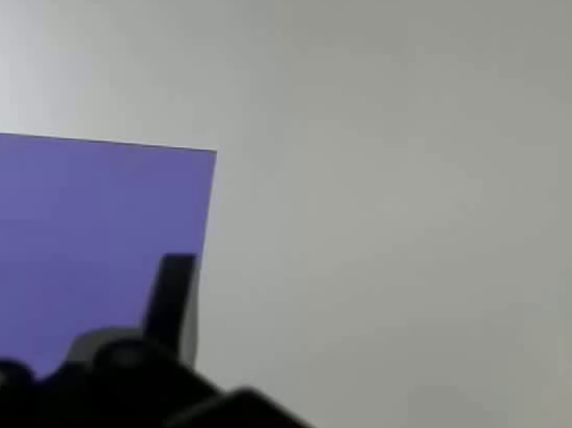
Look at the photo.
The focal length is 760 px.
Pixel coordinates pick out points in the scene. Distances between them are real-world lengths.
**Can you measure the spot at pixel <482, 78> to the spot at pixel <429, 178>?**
9.0 centimetres

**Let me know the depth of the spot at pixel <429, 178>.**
62.8 centimetres

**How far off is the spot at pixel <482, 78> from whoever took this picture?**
60.1 centimetres

